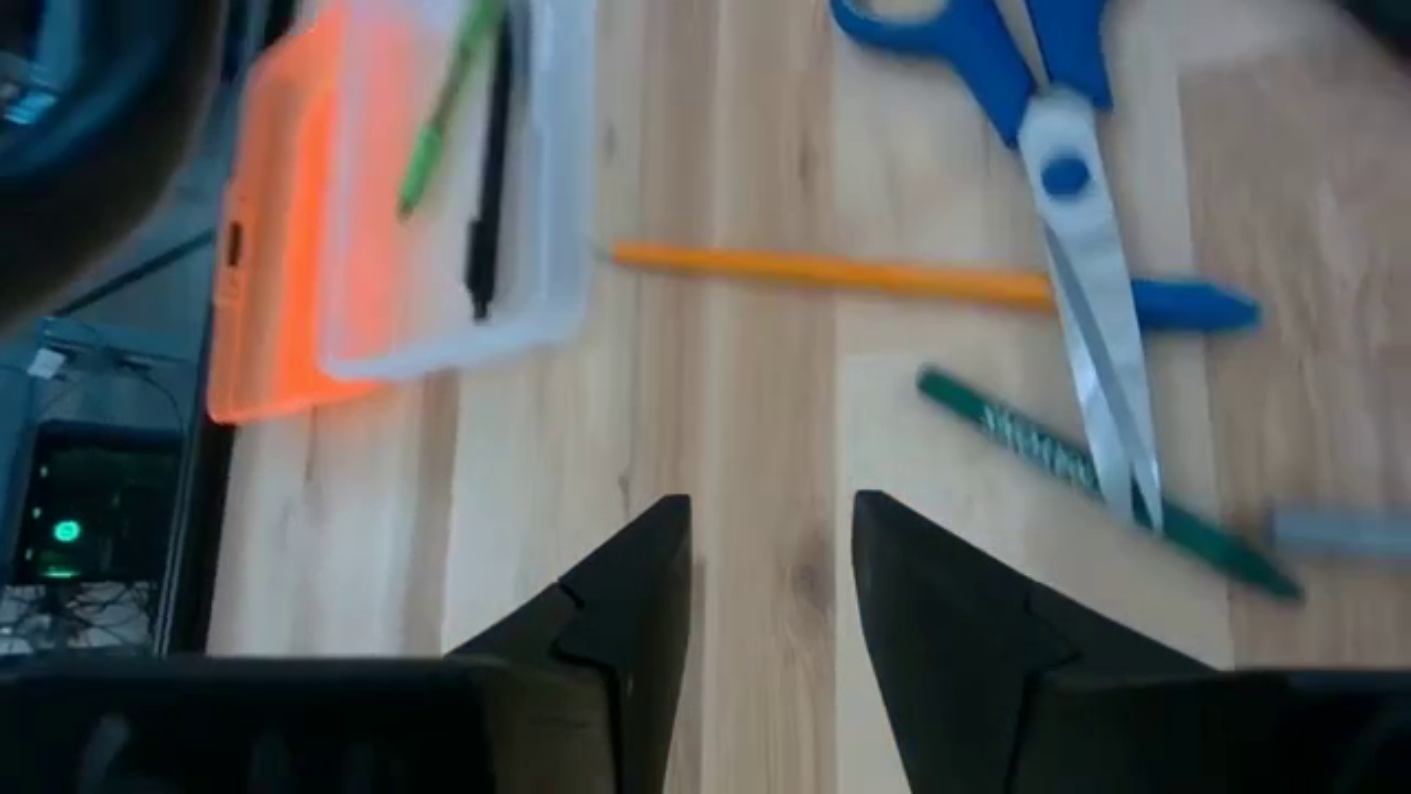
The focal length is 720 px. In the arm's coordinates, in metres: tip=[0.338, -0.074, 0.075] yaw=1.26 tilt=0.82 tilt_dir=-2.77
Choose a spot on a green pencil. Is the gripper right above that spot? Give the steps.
Green pencil: at (1222, 550)
Where the gripper would land: (944, 551)
Error right in the picture: about 0.058 m
Error up in the picture: about -0.001 m
Picture right, in the arm's axes = (cos(yaw), sin(yaw)) = (cos(1.26), sin(1.26)) = (0.306, 0.952)
Picture up, in the arm's axes = (-sin(yaw), cos(yaw)) = (-0.952, 0.306)
Move = error right * picture right + error up * picture up = 0.058 * (0.306, 0.952) + (-0.001) * (-0.952, 0.306) = (0.019, 0.055) m
New position = tip + move = (0.338, -0.074) + (0.019, 0.055) = (0.357, -0.019) m
Distance to move = sqrt(0.019^2 + 0.055^2) = 0.058 m
Lined up (within 0.02 m)? 0.058 >= 0.02, so no
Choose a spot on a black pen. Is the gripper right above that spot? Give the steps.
Black pen: at (481, 250)
Where the gripper would land: (944, 551)
Error right in the picture: about -0.176 m
Error up in the picture: about 0.127 m
Picture right, in the arm's axes = (cos(yaw), sin(yaw)) = (cos(1.26), sin(1.26)) = (0.306, 0.952)
Picture up, in the arm's axes = (-sin(yaw), cos(yaw)) = (-0.952, 0.306)
Move = error right * picture right + error up * picture up = -0.176 * (0.306, 0.952) + 0.127 * (-0.952, 0.306) = (-0.175, -0.129) m
New position = tip + move = (0.338, -0.074) + (-0.175, -0.129) = (0.163, -0.203) m
Distance to move = sqrt((-0.175)^2 + (-0.129)^2) = 0.217 m
Lined up (within 0.02 m)? 0.217 >= 0.02, so no
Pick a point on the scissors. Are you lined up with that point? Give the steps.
Scissors: at (1041, 117)
Where the gripper would land: (944, 551)
Error right in the picture: about 0.037 m
Error up in the picture: about 0.101 m
Picture right, in the arm's axes = (cos(yaw), sin(yaw)) = (cos(1.26), sin(1.26)) = (0.306, 0.952)
Picture up, in the arm's axes = (-sin(yaw), cos(yaw)) = (-0.952, 0.306)
Move = error right * picture right + error up * picture up = 0.037 * (0.306, 0.952) + 0.101 * (-0.952, 0.306) = (-0.085, 0.066) m
New position = tip + move = (0.338, -0.074) + (-0.085, 0.066) = (0.253, -0.008) m
Distance to move = sqrt((-0.085)^2 + 0.066^2) = 0.108 m
Lined up (within 0.02 m)? 0.108 >= 0.02, so no
